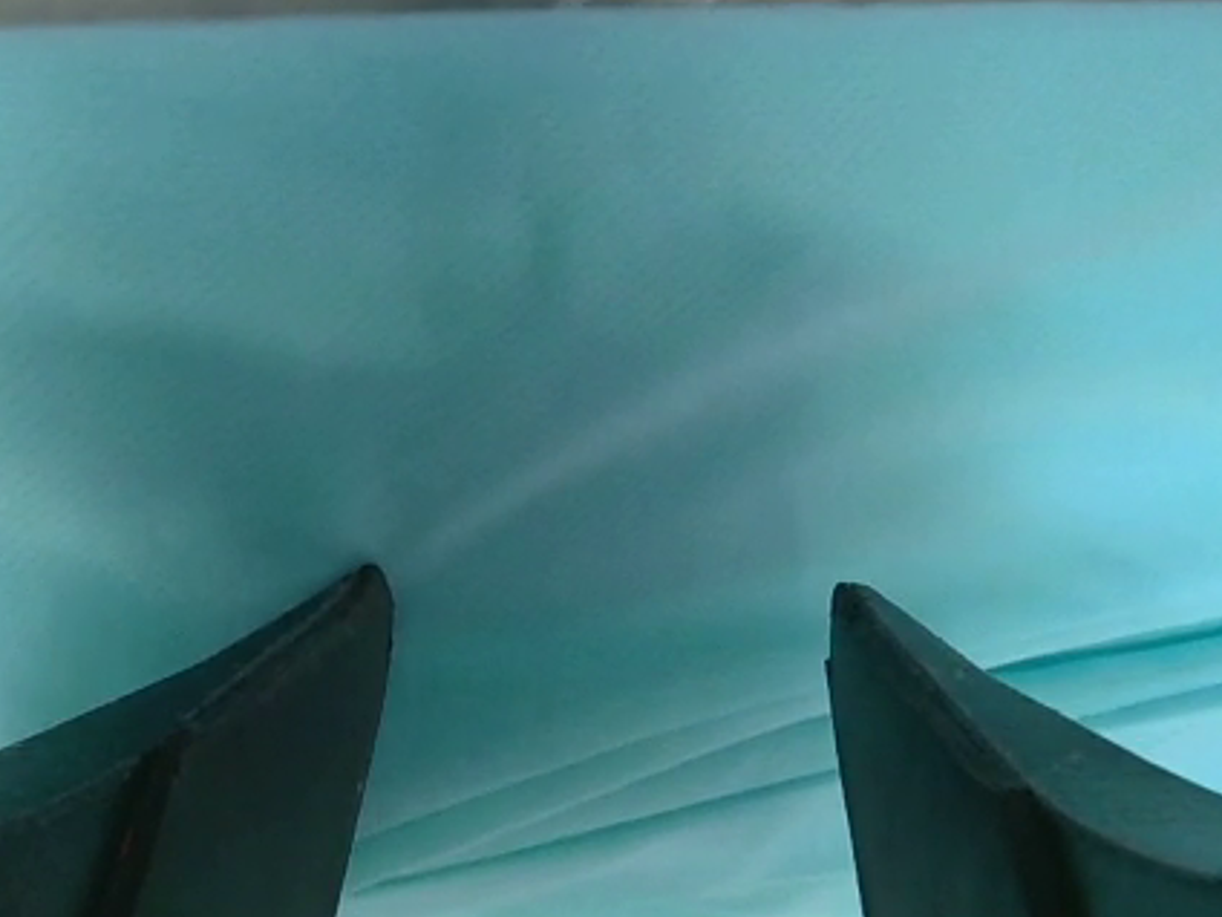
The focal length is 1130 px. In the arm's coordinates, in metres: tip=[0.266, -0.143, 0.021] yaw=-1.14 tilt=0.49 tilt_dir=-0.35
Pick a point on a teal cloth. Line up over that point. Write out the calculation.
Teal cloth: at (1134, 335)
Going straight down, the gripper lands at: (582, 568)
Error right in the image ≈ 0.090 m
Error up in the image ≈ 0.021 m
Image right, in the arm's axes = (cos(yaw), sin(yaw)) = (cos(-1.14), sin(-1.14)) = (0.418, -0.909)
Image up, in the arm's axes = (-sin(yaw), cos(yaw)) = (0.909, 0.418)
Move = error right · image right + error up · image up = 0.090 · (0.418, -0.909) + 0.021 · (0.909, 0.418) = (0.057, -0.073) m
New position = tip + move = (0.266, -0.143) + (0.057, -0.073) = (0.323, -0.216) m
Length of the move = √(0.057² + (-0.073)²) = 0.093 m
Already lined up (within 0.02 m)? 0.093 ≥ 0.02, so no
